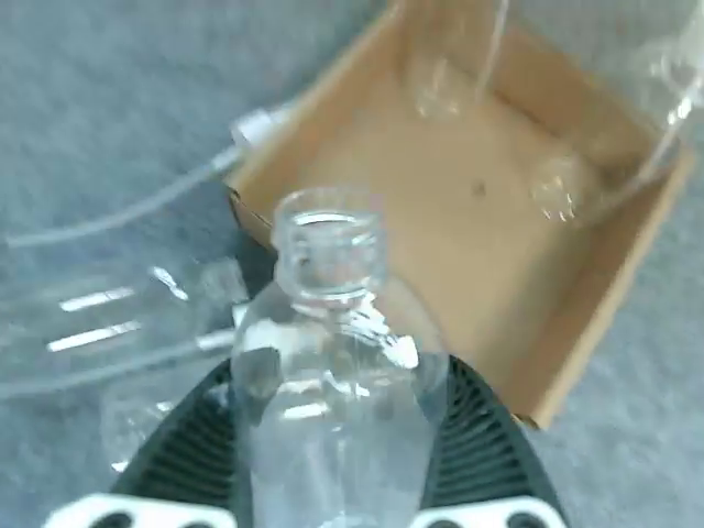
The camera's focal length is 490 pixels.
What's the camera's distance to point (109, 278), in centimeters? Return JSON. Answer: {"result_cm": 22.2}
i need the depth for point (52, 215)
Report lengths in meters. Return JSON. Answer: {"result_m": 0.228}
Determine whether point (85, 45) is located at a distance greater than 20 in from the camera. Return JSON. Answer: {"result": false}
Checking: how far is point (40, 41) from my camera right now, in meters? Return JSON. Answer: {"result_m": 0.251}
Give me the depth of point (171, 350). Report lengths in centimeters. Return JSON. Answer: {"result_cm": 21.6}
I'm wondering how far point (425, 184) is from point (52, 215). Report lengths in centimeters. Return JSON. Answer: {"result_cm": 17.6}
